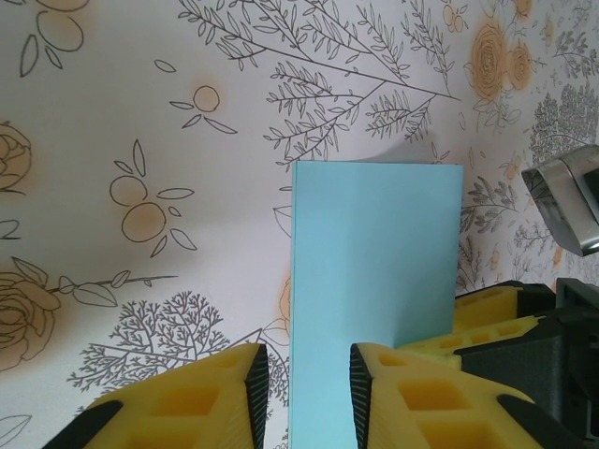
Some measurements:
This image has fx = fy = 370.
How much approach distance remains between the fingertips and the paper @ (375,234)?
Around 7.7 cm
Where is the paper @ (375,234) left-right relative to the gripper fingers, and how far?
3.1 cm right
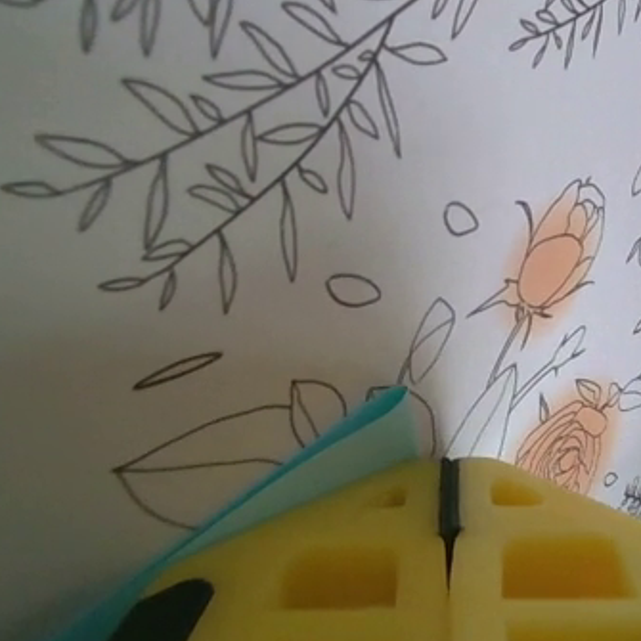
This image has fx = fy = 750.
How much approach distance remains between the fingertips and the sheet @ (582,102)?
Around 2.2 cm
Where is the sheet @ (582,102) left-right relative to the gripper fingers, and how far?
1.7 cm right
